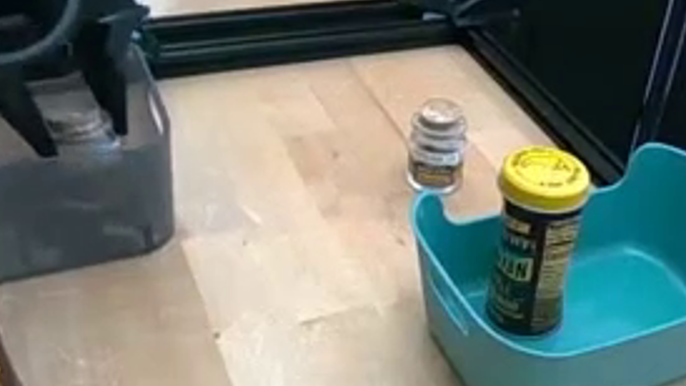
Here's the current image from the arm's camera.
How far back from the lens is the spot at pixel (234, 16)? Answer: I'd say 0.788 m.
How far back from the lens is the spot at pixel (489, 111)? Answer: I'd say 0.693 m.
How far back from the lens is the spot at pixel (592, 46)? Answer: I'd say 1.589 m.
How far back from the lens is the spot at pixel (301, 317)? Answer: I'd say 0.497 m.
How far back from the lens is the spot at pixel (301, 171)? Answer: I'd say 0.619 m.
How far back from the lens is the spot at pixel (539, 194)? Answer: I'd say 0.414 m.
